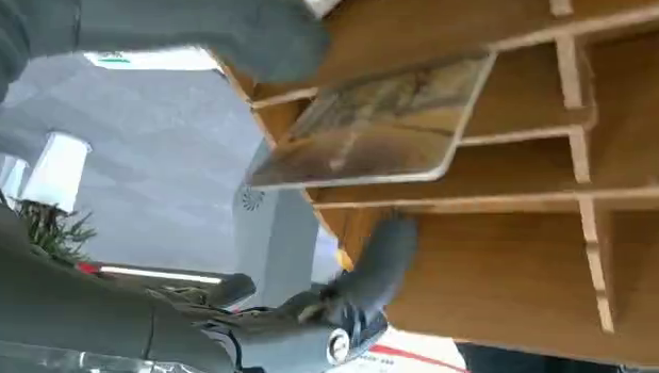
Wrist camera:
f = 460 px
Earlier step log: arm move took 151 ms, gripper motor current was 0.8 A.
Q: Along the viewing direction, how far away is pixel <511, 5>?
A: 11.9 centimetres.
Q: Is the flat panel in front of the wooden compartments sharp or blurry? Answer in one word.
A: Blurry
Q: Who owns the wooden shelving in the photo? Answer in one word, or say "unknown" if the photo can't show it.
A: Unknown
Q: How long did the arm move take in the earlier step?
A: The arm move took 151 ms.
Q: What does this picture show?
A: Grey robot arms are next to a brown wooden unit split into compartments, with a flat, rounded-corner picture card or panel in front of it and a grey floor and a plant in the background.
